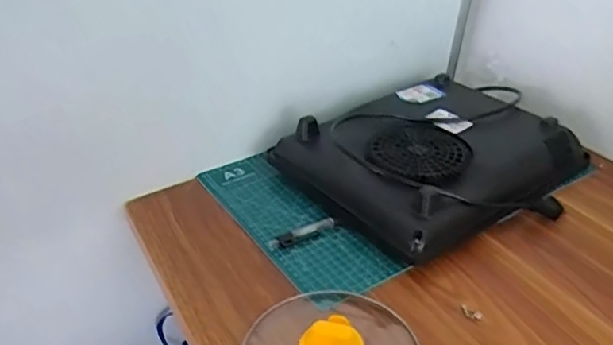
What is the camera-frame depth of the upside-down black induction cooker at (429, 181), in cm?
74.6
